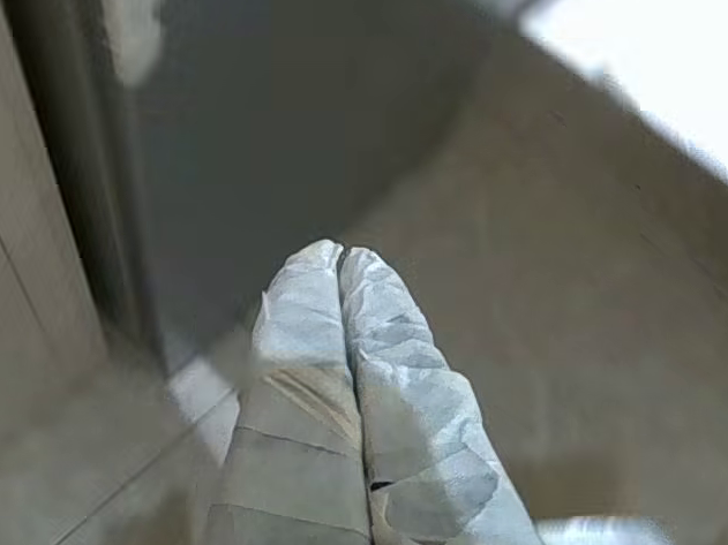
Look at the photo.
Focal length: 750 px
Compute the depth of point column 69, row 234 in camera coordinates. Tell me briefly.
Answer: Measured from the camera, point column 69, row 234 is 77.9 centimeters away.
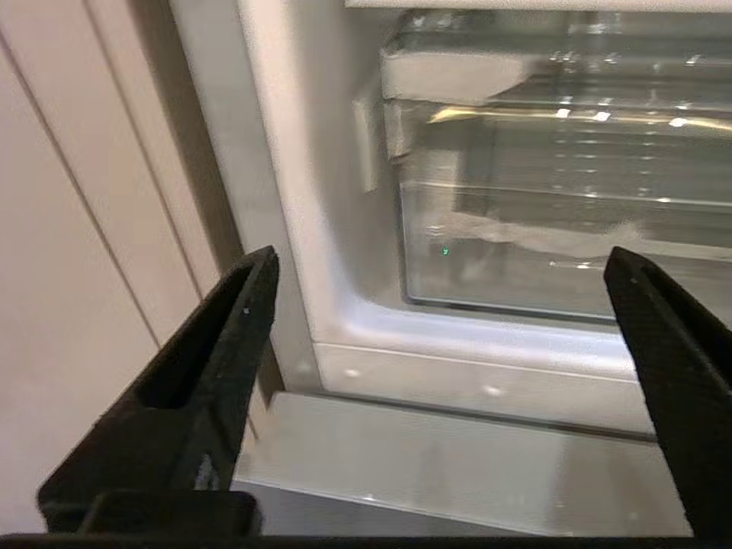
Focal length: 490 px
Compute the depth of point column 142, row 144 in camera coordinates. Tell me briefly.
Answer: Measured from the camera, point column 142, row 144 is 28.3 centimeters away.
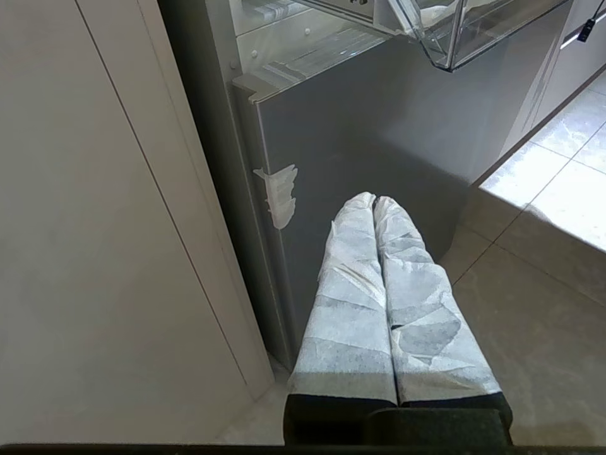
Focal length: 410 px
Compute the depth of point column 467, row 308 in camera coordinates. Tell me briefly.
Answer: Measured from the camera, point column 467, row 308 is 117.9 centimeters away.
